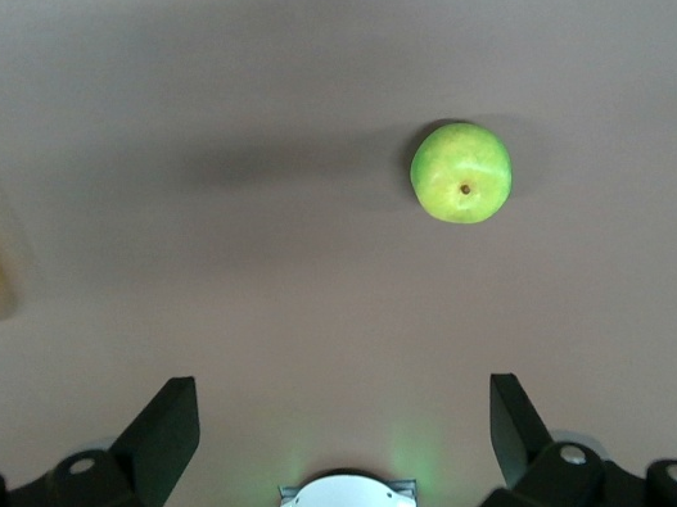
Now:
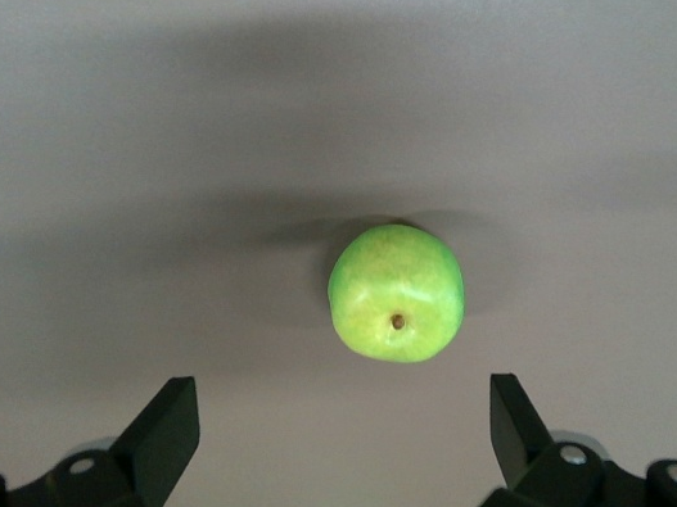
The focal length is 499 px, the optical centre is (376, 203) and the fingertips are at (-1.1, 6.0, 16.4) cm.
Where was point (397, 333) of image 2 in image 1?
[465, 197]
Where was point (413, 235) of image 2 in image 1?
[475, 127]
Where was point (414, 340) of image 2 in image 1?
[477, 202]
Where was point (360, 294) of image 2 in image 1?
[440, 168]
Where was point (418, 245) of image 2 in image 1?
[479, 133]
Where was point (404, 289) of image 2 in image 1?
[471, 163]
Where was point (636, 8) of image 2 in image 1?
out of view
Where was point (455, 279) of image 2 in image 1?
[506, 158]
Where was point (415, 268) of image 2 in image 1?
[479, 148]
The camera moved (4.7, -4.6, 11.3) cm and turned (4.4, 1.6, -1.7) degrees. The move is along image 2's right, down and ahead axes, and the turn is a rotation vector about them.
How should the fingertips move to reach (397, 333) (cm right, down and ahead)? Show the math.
In image 1: (465, 197)
Lens distortion: small
With the camera's turn undone = (465, 197) rotated by (-4.4, -1.6, 1.7) degrees = (450, 238)
Shift in y = 238 - 333 = -95 px
Pixels from centre = 238 - 203 = 35 px
Depth = (focal length * move down - pixels from centre * move ahead) / shift = (499 * (-4.6) - 35 * 11.3) / (-95) = (-2295.4 - 395.5) / (-95) = -2690.9 / (-95) = 28.3 cm
Right of the camera = (x - centre x) * depth / focal length = (397 - 376) * 28.3 / 499 = 1.2 cm
Down from the camera = (y - centre y) * depth / focal length = (333 - 203) * 28.3 / 499 = 7.4 cm
Offset = (right, down, depth) - fingertips = (1.2, 7.4, 28.3) - (-1.1, 6.0, 16.4) = (2.3, 1.4, 11.9) cm
Between the fingers? no
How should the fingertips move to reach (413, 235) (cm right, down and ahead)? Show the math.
In image 1: (475, 127)
Lens distortion: small
With the camera's turn undone = (475, 127) rotated by (-4.4, -1.6, 1.7) degrees = (461, 169)
Shift in y = 169 - 235 = -66 px
Pixels from centre = 169 - 203 = -34 px
Depth = (focal length * move down - pixels from centre * move ahead) / shift = (499 * (-4.6) - (-34) * 11.3) / (-66) = (-2295.4 - (-384.2)) / (-66) = -1911.2 / (-66) = 29.0 cm
Right of the camera = (x - centre x) * depth / focal length = (413 - 376) * 29.0 / 499 = 2.2 cm
Down from the camera = (y - centre y) * depth / focal length = (235 - 203) * 29.0 / 499 = 1.9 cm
Offset = (right, down, depth) - fingertips = (2.2, 1.9, 29.0) - (-1.1, 6.0, 16.4) = (3.3, -4.1, 12.6) cm
Between the fingers? no
